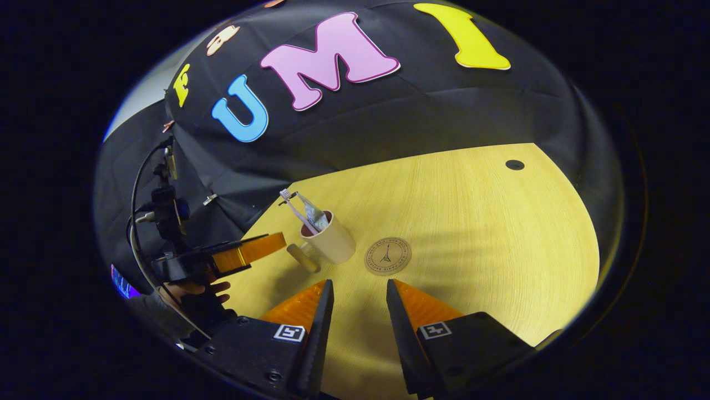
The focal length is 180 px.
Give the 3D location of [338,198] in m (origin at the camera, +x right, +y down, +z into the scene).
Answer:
(-0.059, -0.027, 0.570)

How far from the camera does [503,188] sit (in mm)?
282

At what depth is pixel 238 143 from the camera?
667 mm

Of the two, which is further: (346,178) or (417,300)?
(346,178)

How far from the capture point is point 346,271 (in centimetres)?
31.6

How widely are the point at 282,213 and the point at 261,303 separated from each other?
44.4 cm

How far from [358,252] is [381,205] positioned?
0.151 m

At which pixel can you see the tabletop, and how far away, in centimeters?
(471,222), 27.1 centimeters

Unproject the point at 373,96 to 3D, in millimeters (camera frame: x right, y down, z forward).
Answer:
(47, -338, 404)

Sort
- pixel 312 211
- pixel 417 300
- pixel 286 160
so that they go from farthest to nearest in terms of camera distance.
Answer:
pixel 286 160 > pixel 312 211 > pixel 417 300

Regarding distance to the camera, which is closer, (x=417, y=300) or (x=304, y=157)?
(x=417, y=300)

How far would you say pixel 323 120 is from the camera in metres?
0.510

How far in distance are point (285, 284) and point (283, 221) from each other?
0.322 meters

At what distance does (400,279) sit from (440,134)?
456mm

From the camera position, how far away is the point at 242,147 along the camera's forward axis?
26.99 inches

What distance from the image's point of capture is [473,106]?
1.086 ft

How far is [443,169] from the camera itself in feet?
1.419

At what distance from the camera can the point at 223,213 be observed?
95.5 centimetres
